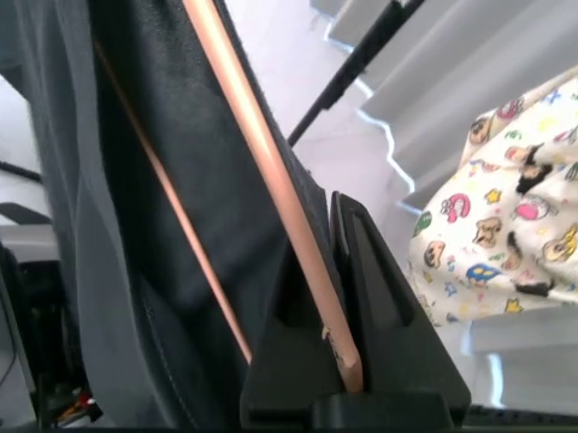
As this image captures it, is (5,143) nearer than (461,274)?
No

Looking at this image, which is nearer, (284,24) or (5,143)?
(5,143)

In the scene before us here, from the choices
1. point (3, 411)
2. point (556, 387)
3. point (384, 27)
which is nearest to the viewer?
point (3, 411)

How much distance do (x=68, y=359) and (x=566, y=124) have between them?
966 mm

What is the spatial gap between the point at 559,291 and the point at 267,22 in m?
1.490

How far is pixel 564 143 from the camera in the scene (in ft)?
1.690

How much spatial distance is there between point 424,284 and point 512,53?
0.881 metres

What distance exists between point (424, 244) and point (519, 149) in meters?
0.206

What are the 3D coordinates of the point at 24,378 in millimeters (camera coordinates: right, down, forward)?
(-223, 137, 328)

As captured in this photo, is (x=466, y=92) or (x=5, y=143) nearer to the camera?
(x=5, y=143)

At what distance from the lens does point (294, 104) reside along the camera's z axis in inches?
58.10

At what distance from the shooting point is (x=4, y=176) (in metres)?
0.985

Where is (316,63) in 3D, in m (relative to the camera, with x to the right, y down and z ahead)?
(0.111, -0.631, 1.591)

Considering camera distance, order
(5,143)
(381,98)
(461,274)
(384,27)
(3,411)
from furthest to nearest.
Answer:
1. (381,98)
2. (5,143)
3. (384,27)
4. (461,274)
5. (3,411)

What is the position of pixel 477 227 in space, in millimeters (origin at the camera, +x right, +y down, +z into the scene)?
(296, 18, 603)

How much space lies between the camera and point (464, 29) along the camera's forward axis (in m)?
1.223

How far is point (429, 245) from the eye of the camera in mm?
606

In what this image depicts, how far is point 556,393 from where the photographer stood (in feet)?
4.092

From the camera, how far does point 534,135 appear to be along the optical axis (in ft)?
1.910

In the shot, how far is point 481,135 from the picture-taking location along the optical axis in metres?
0.716

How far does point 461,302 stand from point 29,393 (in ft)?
1.683

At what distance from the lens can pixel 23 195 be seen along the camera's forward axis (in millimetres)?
986

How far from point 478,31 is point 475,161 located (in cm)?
78.8
